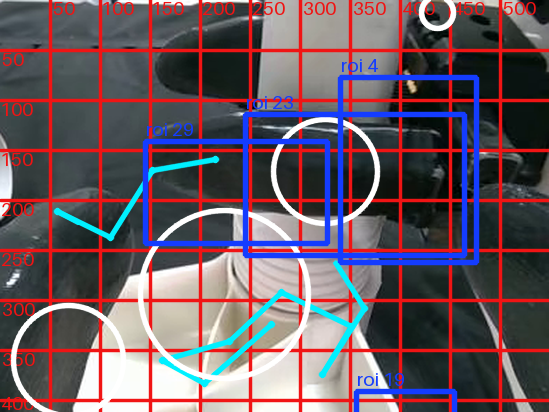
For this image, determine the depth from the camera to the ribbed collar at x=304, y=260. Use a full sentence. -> From the viewpoint of this photo, the ribbed collar at x=304, y=260 is 7.0 inches away.
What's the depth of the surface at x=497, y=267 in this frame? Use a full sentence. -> In this image, the depth of the surface at x=497, y=267 is roughly 3.6 inches.
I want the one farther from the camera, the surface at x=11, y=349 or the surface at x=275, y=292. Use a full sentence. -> In this photo, of the surface at x=11, y=349 and the surface at x=275, y=292, the more distant one is the surface at x=275, y=292.
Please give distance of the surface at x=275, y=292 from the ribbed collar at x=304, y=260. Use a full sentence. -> The estimated distance from the ribbed collar at x=304, y=260 to the surface at x=275, y=292 is 0.7 inches.
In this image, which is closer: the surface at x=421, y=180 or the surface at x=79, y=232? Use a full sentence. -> Weighing the surface at x=421, y=180 against the surface at x=79, y=232 for camera distance, the nearer is the surface at x=79, y=232.
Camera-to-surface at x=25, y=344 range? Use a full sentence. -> The distance between the lens and the surface at x=25, y=344 is 2.4 inches.
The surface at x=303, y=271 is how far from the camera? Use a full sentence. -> The surface at x=303, y=271 lies at roughly 7.1 inches from the camera.
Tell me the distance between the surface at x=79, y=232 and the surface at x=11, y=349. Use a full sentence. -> From the surface at x=79, y=232 to the surface at x=11, y=349 it is 0.9 inches.
